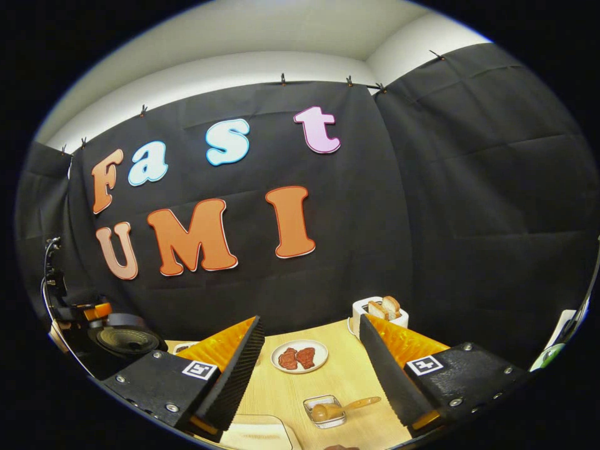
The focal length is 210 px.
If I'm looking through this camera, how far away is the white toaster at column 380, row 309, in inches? about 20.1 in
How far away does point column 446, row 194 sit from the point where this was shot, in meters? about 0.651 m
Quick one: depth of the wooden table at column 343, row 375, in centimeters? about 42.5 cm
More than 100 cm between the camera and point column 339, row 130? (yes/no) no
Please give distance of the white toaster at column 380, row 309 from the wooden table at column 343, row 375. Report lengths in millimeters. about 270 mm
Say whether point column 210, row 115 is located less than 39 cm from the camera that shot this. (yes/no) no
